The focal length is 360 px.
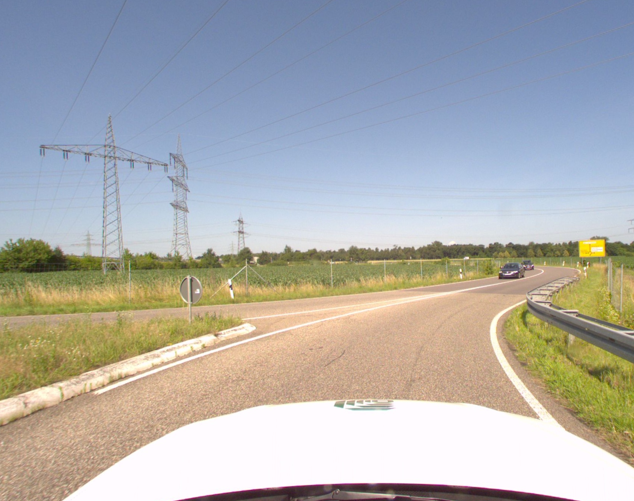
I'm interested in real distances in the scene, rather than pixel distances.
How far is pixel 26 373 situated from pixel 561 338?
8.12m

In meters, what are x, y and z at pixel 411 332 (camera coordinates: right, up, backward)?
(2.14, -1.81, -7.84)

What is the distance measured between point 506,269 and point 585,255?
33414 millimetres

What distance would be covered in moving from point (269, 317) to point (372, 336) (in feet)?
14.4

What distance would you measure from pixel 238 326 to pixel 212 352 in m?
1.99

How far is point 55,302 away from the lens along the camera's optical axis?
1539 centimetres

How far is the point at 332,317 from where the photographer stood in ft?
34.5

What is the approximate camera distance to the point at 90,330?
7.03 metres

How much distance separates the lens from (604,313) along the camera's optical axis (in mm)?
9215

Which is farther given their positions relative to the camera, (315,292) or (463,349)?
(315,292)

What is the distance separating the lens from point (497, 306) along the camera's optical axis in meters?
12.6

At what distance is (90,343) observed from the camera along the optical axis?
6.05 metres

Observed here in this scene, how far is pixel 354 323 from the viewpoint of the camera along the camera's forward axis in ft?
30.3

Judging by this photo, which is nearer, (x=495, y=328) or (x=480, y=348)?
(x=480, y=348)

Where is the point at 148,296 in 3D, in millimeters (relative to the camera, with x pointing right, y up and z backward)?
(-6952, -1939, -16214)

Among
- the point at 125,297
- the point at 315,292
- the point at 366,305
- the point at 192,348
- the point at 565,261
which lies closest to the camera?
the point at 192,348

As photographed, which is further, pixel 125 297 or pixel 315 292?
pixel 315 292

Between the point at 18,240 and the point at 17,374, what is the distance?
341 feet

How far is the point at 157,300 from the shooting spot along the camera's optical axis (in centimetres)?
1628

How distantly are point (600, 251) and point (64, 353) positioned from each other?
219ft

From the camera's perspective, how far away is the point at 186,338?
721 centimetres

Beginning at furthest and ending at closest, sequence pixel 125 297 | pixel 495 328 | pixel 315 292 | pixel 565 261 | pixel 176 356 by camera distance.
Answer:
pixel 565 261
pixel 315 292
pixel 125 297
pixel 495 328
pixel 176 356

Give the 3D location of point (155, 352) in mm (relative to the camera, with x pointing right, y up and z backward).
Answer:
(-2523, -1620, -6107)
